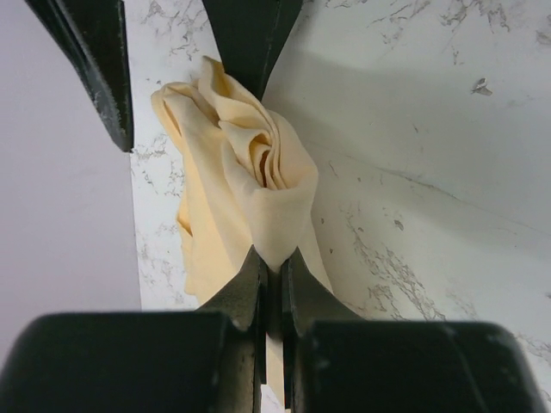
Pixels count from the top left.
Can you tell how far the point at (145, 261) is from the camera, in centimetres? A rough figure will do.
53 centimeters.

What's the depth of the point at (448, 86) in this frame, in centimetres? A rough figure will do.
17 centimeters.

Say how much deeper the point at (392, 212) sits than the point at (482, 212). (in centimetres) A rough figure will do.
4 centimeters.

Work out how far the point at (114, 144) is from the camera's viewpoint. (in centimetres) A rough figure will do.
45 centimeters.

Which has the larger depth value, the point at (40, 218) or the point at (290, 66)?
The point at (40, 218).

